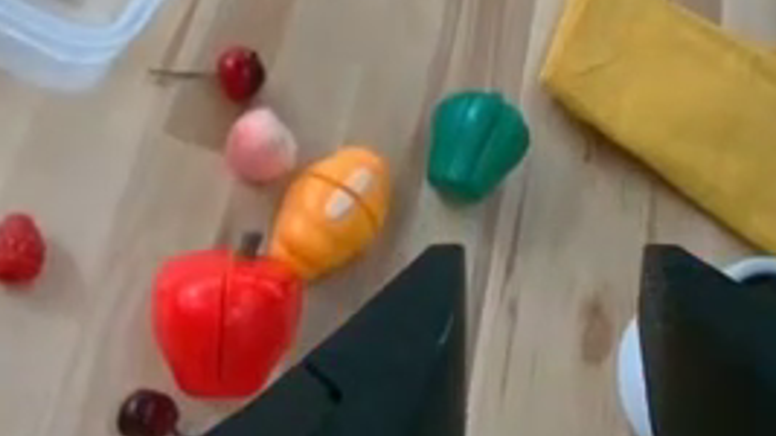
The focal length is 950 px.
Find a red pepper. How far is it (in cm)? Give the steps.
Position in the image: (228, 295)
Edges: (152, 316), (297, 316)
Size in pixels = 297 - 152 = 145 px
Actual size ≈ 5.5 cm
Distance = focal length × actual size / size in pixels = 950 × 5.5 / 145 = 36.0 cm
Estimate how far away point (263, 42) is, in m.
0.466
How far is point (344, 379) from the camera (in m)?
0.072
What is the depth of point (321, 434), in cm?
6.3
